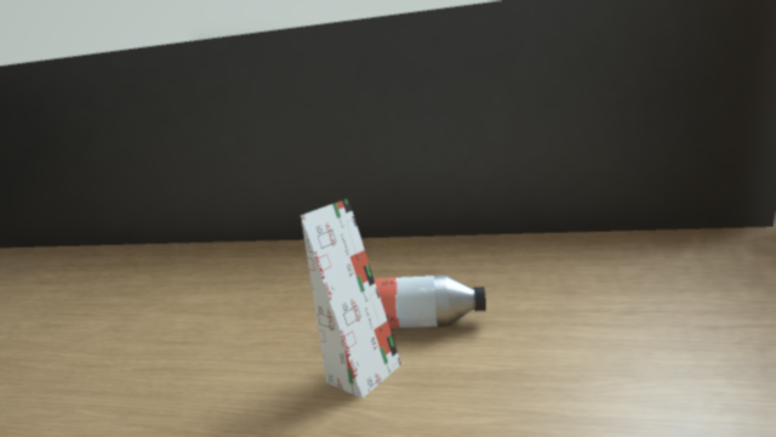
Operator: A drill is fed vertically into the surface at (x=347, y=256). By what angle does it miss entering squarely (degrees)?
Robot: 75°
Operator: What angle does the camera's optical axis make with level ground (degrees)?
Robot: 16°
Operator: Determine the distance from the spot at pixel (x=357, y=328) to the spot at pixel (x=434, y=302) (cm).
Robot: 12 centimeters
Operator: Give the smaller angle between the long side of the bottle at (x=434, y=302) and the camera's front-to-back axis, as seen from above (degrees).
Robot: 83°
